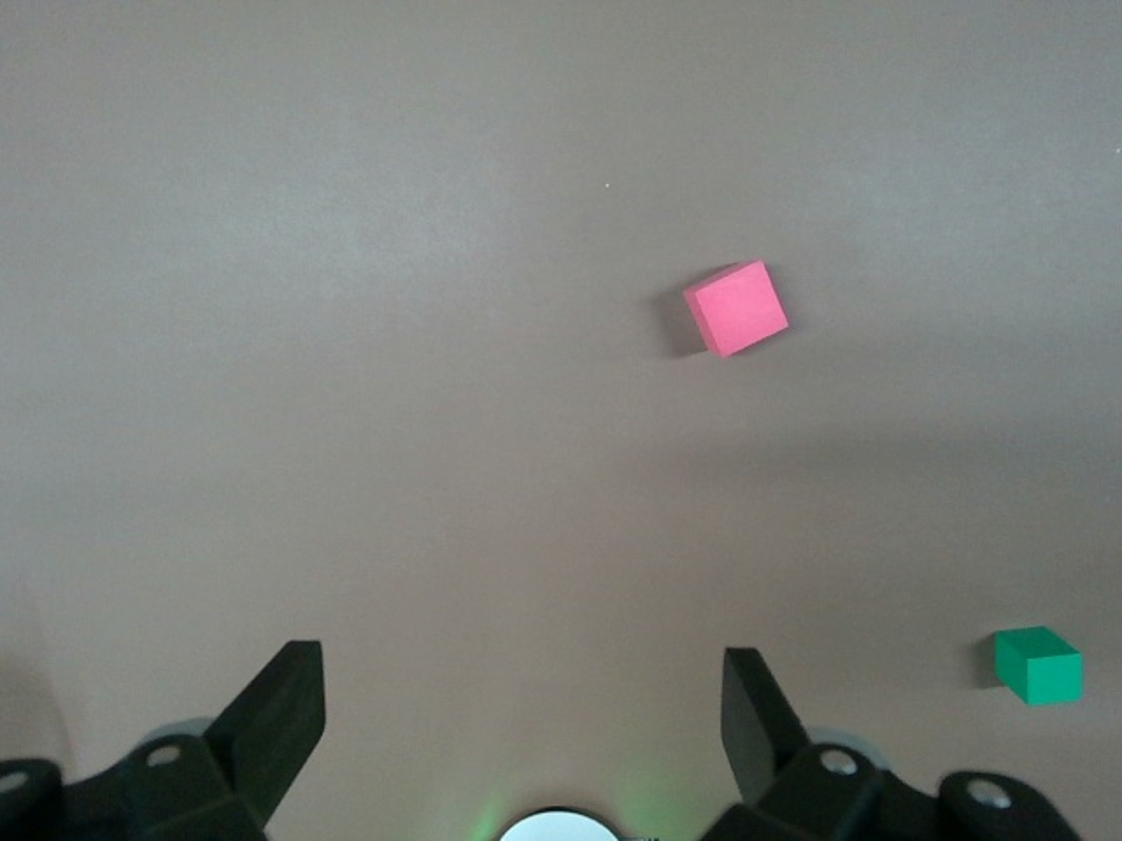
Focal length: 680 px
Question: Compared with the pink cube @ 733,305, which side edge of the frame is the green cube @ 1038,664 farther from, right or left?
Answer: left

Question: Which direction, right or left as seen in the image, should the green cube @ 1038,664 be nudged to get it closer to the pink cube @ 733,305?
Answer: left

